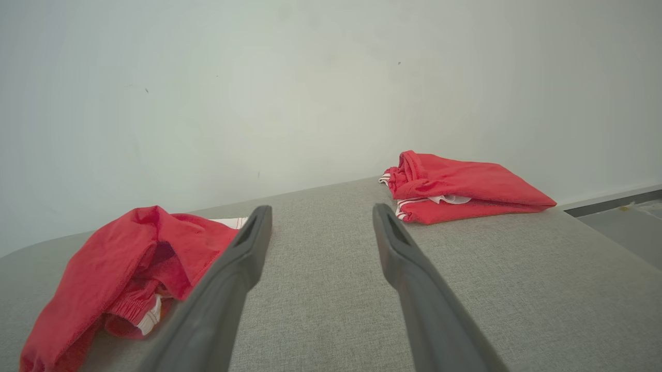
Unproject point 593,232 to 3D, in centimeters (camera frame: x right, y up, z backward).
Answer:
(31.2, -5.7, -29.0)

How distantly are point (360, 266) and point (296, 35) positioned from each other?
19.22 inches

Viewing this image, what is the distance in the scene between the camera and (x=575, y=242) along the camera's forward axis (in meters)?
0.279

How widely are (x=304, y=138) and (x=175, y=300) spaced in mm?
437

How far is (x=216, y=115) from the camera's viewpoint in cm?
58.0

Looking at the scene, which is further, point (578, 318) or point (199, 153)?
point (199, 153)

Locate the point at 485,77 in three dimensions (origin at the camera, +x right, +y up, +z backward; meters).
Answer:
(0.366, 0.257, -0.597)

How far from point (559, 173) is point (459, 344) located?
92.4cm

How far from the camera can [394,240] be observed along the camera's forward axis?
3.52 inches

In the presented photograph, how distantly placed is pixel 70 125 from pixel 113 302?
0.590 meters

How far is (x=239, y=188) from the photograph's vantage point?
65.8cm

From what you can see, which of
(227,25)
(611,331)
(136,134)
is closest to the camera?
(611,331)

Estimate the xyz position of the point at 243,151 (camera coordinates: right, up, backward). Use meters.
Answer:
(-0.214, 0.081, -0.620)

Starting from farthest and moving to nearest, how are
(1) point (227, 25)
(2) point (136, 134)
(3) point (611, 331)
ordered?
(2) point (136, 134) → (1) point (227, 25) → (3) point (611, 331)

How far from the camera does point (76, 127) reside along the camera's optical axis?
1.850 ft

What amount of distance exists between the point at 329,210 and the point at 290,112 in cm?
29.7

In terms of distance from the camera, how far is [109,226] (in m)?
0.250

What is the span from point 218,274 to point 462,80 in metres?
0.680

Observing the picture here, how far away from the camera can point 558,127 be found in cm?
66.4

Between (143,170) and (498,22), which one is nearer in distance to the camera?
(498,22)

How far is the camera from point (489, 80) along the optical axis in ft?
1.970

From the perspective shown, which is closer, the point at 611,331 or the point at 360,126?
the point at 611,331

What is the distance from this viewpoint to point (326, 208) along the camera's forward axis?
407 mm
